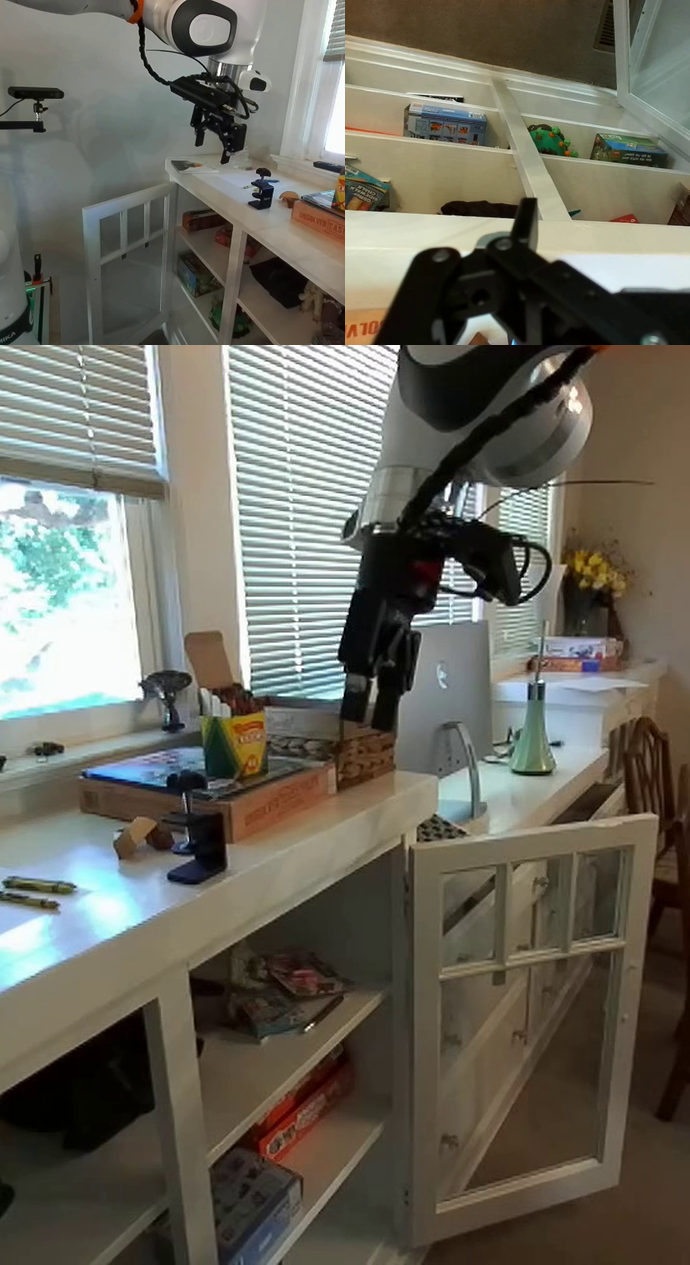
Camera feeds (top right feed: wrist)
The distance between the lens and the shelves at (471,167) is 29.8 inches.
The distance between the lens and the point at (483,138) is 38.0 inches.
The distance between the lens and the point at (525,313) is 3.9 inches.
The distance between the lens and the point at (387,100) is 36.7 inches.
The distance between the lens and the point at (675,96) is 42.9 inches.
